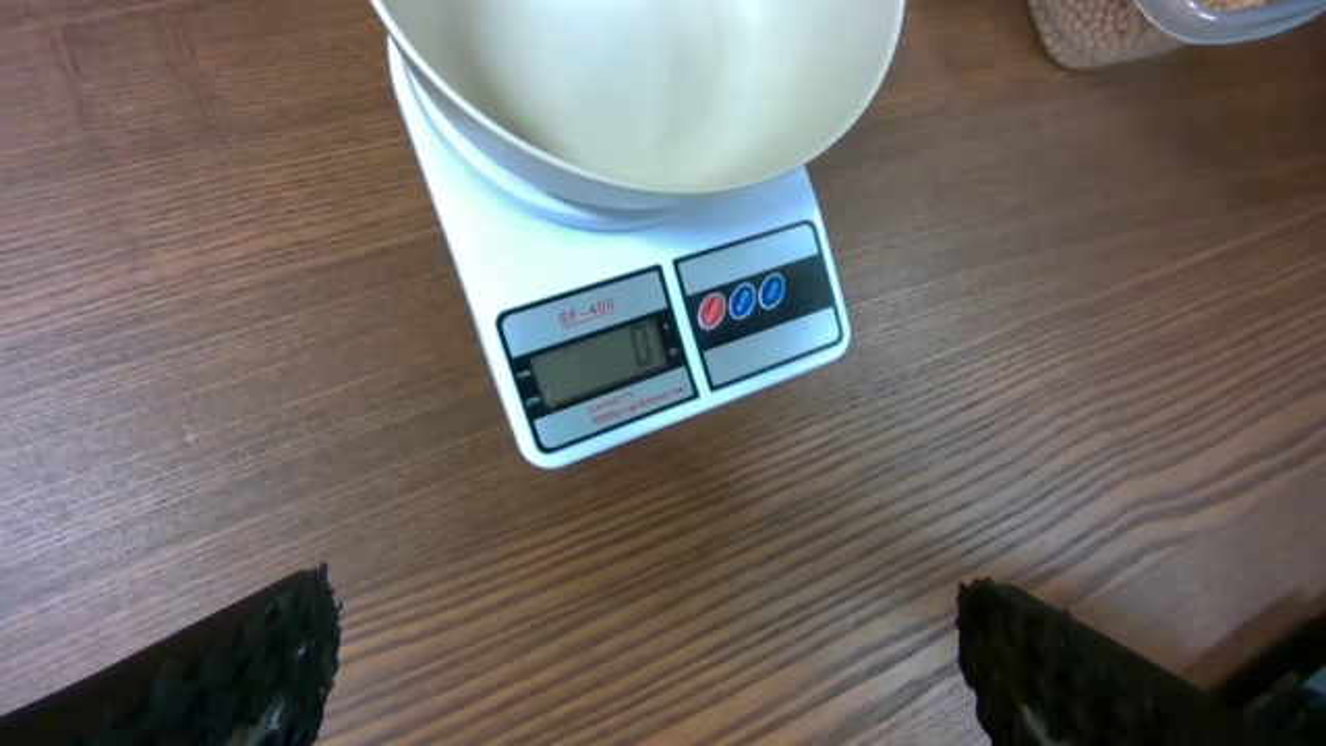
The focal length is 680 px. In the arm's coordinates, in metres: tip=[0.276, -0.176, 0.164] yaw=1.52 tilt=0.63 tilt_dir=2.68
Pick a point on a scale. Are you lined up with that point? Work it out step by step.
Scale: at (655, 311)
Where the gripper would land if it went straight down: (537, 507)
Offset right in the picture ≈ 0.041 m
Offset up in the picture ≈ 0.076 m
Picture right, in the arm's axes = (cos(yaw), sin(yaw)) = (cos(1.52), sin(1.52)) = (0.051, 0.999)
Picture up, in the arm's axes = (-sin(yaw), cos(yaw)) = (-0.999, 0.051)
Move = offset right × picture right + offset up × picture up = 0.041 × (0.051, 0.999) + 0.076 × (-0.999, 0.051) = (-0.074, 0.045) m
New position = tip + move = (0.276, -0.176) + (-0.074, 0.045) = (0.202, -0.131) m
Distance to move = √((-0.074)² + 0.045²) = 0.087 m
Lined up (within 0.02 m)? 0.087 ≥ 0.02, so no
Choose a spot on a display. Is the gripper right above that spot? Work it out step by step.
Display: at (595, 363)
Where the gripper would land if it went straight down: (537, 507)
Offset right in the picture ≈ 0.018 m
Offset up in the picture ≈ 0.055 m
Picture right, in the arm's axes = (cos(yaw), sin(yaw)) = (cos(1.52), sin(1.52)) = (0.051, 0.999)
Picture up, in the arm's axes = (-sin(yaw), cos(yaw)) = (-0.999, 0.051)
Move = offset right × picture right + offset up × picture up = 0.018 × (0.051, 0.999) + 0.055 × (-0.999, 0.051) = (-0.054, 0.021) m
New position = tip + move = (0.276, -0.176) + (-0.054, 0.021) = (0.222, -0.155) m
Distance to move = √((-0.054)² + 0.021²) = 0.058 m
Lined up (within 0.02 m)? 0.058 ≥ 0.02, so no
